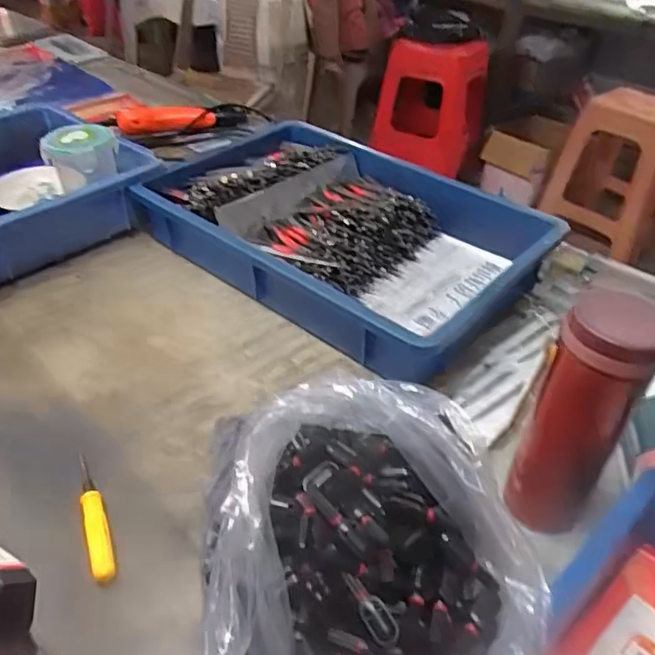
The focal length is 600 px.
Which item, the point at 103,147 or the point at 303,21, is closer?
the point at 103,147

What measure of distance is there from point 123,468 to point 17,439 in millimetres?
102

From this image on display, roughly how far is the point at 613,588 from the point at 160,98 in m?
1.121

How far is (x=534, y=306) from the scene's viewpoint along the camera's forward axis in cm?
65.8

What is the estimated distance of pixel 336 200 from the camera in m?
0.712

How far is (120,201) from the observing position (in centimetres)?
71.0

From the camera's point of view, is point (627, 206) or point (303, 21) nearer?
point (627, 206)

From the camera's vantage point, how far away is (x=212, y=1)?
7.926 ft

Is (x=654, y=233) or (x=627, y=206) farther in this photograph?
(x=654, y=233)

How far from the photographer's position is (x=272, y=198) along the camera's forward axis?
0.688 metres

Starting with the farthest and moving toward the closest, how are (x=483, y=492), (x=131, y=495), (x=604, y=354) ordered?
(x=131, y=495) → (x=604, y=354) → (x=483, y=492)

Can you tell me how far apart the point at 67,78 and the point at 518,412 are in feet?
3.593

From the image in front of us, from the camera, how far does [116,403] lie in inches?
20.99

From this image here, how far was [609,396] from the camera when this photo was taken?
0.366m

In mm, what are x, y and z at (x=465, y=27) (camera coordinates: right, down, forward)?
(465, -1014, 2018)

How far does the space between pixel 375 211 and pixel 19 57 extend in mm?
1030

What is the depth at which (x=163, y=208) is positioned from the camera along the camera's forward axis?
67.2 cm

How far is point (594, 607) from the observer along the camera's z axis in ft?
1.318

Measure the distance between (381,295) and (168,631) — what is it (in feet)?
1.329

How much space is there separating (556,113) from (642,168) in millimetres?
619

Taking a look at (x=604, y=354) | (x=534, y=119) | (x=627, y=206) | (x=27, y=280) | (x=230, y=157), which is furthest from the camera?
(x=534, y=119)

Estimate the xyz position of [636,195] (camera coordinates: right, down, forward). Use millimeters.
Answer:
(934, -398, 1805)

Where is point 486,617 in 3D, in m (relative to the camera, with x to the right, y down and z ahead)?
(0.083, 0.152, 0.314)
